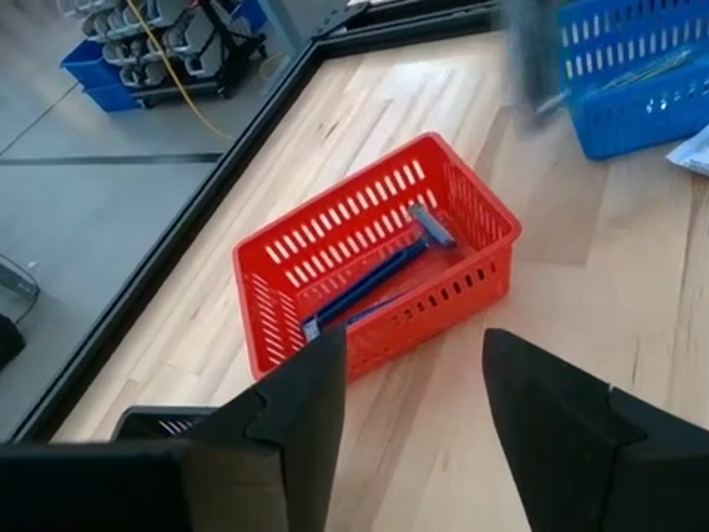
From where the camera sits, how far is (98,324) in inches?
15.88

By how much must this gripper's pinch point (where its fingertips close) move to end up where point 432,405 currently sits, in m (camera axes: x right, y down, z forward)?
(0.027, 0.054, 0.143)

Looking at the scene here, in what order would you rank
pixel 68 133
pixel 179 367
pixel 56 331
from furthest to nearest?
pixel 68 133, pixel 56 331, pixel 179 367

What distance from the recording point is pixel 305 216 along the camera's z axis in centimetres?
31.4

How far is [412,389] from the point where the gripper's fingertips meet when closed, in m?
0.161

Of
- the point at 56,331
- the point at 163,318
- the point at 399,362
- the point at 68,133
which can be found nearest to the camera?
the point at 399,362

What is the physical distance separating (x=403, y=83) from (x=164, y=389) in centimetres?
34.5

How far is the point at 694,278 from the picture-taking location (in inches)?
9.08

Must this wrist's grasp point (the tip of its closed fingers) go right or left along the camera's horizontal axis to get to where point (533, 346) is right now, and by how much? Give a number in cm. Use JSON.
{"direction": "right", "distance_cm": 2.0}

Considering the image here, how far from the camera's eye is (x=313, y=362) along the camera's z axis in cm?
8.7

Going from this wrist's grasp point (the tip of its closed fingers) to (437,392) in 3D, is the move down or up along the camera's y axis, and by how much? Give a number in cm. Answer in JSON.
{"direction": "down", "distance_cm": 4.8}

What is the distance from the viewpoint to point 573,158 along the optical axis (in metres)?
0.313

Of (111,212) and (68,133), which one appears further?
(68,133)

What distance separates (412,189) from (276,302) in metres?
0.117

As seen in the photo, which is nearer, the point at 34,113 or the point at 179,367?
the point at 179,367

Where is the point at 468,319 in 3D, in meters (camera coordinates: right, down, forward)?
(0.066, 0.031, 0.273)

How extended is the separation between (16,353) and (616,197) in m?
2.477

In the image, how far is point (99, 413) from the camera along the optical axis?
36.3 centimetres

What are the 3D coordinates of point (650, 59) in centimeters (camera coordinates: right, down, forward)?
(21.5, -15.0, 33.7)

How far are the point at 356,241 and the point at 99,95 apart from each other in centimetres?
363.4

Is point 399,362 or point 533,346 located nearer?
point 533,346

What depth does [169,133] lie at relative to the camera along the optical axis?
111.82 inches

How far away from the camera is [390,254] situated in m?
0.314

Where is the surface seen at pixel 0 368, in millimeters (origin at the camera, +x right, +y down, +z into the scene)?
(-1504, 438, 2076)

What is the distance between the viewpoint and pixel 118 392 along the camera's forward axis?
0.368 metres

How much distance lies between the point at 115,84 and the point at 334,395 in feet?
11.919

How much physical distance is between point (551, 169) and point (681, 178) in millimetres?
76
